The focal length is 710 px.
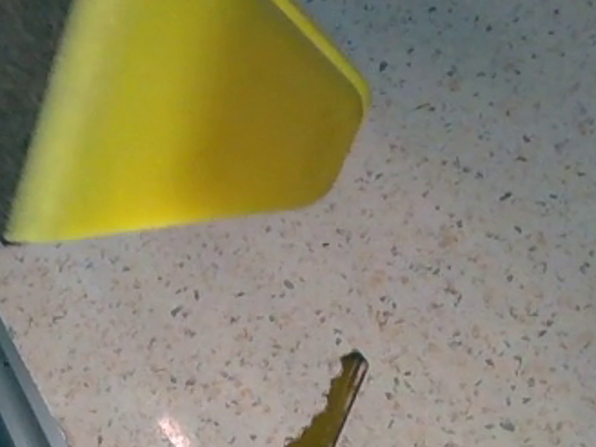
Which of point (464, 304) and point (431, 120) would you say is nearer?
point (464, 304)

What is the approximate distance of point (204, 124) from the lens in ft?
0.234

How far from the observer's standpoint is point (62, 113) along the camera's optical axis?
64mm

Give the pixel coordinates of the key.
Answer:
[326, 418]

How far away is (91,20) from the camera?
0.061 m

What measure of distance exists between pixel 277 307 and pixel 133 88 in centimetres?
20.3

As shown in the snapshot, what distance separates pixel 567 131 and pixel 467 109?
3.5 centimetres

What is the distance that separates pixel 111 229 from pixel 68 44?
1.8 cm

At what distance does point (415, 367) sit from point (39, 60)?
0.646 ft

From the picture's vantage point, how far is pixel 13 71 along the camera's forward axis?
6.2cm

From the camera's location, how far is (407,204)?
0.260 metres

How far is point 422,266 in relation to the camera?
0.250m

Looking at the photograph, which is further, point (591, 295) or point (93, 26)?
point (591, 295)

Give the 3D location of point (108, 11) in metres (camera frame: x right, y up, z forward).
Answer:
(-0.016, 0.018, 0.061)

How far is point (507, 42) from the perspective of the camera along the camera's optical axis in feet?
0.881

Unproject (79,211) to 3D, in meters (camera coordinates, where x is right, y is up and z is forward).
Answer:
(-0.021, 0.001, 0.067)

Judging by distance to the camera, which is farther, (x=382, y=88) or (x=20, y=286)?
(x=20, y=286)

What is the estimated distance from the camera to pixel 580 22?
0.261 m
